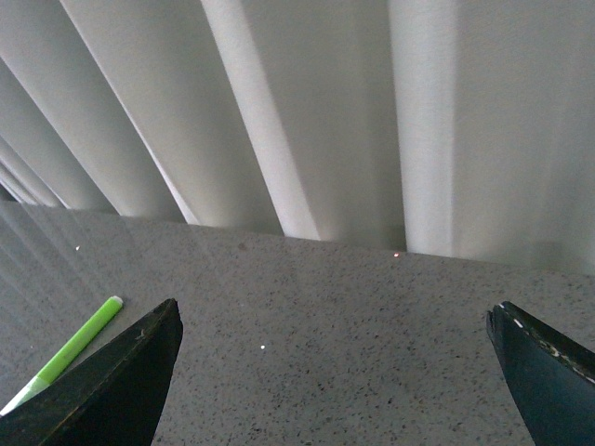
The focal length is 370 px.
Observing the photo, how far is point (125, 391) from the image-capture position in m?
0.074

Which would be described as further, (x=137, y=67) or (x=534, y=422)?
(x=137, y=67)

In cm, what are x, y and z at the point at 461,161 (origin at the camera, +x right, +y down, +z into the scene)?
(12.0, -4.9, 27.0)

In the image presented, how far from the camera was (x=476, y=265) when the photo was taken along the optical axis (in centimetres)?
32.8

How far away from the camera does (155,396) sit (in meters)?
0.086

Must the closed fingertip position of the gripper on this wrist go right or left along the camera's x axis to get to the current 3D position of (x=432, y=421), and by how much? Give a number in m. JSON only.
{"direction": "right", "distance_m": 0.080}

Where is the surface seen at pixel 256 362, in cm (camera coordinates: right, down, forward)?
(-3.5, 11.3, 30.8)

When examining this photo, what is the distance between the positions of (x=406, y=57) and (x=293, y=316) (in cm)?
22.8

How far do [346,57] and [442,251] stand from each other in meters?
0.192

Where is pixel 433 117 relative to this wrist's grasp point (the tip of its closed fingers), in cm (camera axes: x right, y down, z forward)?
(8.5, -9.8, 15.1)

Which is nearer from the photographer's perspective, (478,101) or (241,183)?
(478,101)

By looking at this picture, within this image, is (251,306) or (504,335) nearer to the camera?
(504,335)

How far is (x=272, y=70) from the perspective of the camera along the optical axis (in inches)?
11.14

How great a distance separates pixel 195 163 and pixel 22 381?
11.04 inches

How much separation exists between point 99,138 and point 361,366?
0.423 metres

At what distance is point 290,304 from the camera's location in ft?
1.142

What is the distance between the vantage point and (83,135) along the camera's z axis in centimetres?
47.2

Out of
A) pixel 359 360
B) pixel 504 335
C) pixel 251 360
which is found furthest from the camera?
pixel 251 360

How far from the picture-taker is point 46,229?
23.56 inches

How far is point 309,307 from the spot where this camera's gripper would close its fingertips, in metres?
0.244

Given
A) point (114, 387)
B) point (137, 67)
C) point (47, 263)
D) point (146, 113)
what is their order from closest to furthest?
point (114, 387), point (137, 67), point (146, 113), point (47, 263)

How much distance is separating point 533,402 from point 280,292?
29.1cm

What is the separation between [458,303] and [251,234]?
0.245 meters

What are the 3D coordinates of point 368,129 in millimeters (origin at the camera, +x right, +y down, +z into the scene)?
(67, -93, 349)

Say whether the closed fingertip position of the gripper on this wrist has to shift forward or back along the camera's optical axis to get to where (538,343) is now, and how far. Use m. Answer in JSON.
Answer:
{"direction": "back", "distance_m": 0.021}

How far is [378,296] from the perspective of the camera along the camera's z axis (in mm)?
329

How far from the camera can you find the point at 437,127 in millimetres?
256
